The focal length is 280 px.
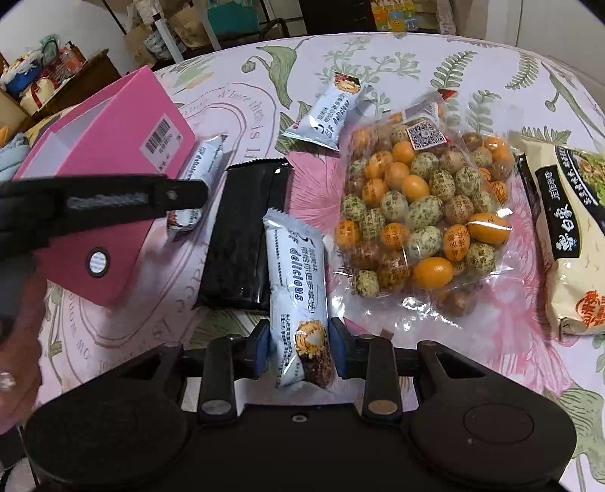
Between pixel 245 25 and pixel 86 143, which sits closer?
pixel 86 143

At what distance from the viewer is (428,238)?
0.402 feet

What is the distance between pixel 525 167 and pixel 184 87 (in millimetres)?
478

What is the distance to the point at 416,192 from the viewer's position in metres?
0.135

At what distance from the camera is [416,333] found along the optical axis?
14.7 cm

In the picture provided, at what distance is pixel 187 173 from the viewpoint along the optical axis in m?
0.212

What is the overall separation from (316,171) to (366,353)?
0.519 feet

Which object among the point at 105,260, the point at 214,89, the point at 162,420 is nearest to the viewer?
the point at 162,420

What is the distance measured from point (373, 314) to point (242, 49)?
50.5 cm

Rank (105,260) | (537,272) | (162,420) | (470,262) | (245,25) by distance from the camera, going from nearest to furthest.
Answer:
(162,420), (470,262), (537,272), (105,260), (245,25)

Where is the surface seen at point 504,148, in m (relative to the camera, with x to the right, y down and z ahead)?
(0.147, -0.081, 0.150)

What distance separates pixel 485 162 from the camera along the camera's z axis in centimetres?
15.1

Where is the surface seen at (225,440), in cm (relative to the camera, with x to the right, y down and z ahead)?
(-1.5, 3.6, 4.8)

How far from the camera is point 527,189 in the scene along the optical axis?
15.8 centimetres

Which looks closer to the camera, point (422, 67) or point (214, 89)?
point (422, 67)

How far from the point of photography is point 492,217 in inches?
4.21

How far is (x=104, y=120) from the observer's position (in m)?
0.165

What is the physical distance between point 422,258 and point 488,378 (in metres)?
0.073

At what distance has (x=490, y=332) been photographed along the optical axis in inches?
5.27

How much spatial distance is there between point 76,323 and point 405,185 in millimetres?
317

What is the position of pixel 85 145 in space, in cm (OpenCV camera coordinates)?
(-16.2, -8.8, 15.6)

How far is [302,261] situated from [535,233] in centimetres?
16.8

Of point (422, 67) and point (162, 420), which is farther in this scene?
point (422, 67)
